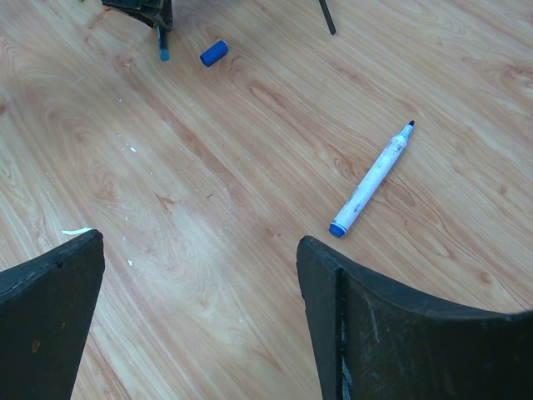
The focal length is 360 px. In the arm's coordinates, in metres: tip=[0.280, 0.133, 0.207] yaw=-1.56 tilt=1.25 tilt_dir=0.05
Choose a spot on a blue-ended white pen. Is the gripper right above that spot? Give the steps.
Blue-ended white pen: pixel (341, 224)
Spot straight below the gripper: (236, 292)
Error right in the picture ~ 0.097 m
Error up in the picture ~ 0.056 m
Picture right, in the arm's axes = (cos(yaw), sin(yaw)) = (cos(-1.56), sin(-1.56)) = (0.011, -1.000)
Picture up, in the arm's axes = (-sin(yaw), cos(yaw)) = (1.000, 0.011)
Move = error right * picture right + error up * picture up = 0.097 * (0.011, -1.000) + 0.056 * (1.000, 0.011) = (0.057, -0.096) m
Target = tip + move = (0.280, 0.133) + (0.057, -0.096) = (0.337, 0.037) m
Distance to move = sqrt(0.057**2 + (-0.096)**2) = 0.112 m
Lined up (within 0.02 m)? 0.112 >= 0.02, so no
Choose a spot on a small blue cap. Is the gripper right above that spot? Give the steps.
Small blue cap: pixel (218, 50)
Spot straight below the gripper: (236, 292)
Error right in the picture ~ -0.012 m
Error up in the picture ~ 0.267 m
Picture right, in the arm's axes = (cos(yaw), sin(yaw)) = (cos(-1.56), sin(-1.56)) = (0.011, -1.000)
Picture up, in the arm's axes = (-sin(yaw), cos(yaw)) = (1.000, 0.011)
Move = error right * picture right + error up * picture up = -0.012 * (0.011, -1.000) + 0.267 * (1.000, 0.011) = (0.267, 0.015) m
Target = tip + move = (0.280, 0.133) + (0.267, 0.015) = (0.547, 0.148) m
Distance to move = sqrt(0.267**2 + 0.015**2) = 0.267 m
Lined up (within 0.02 m)? 0.267 >= 0.02, so no
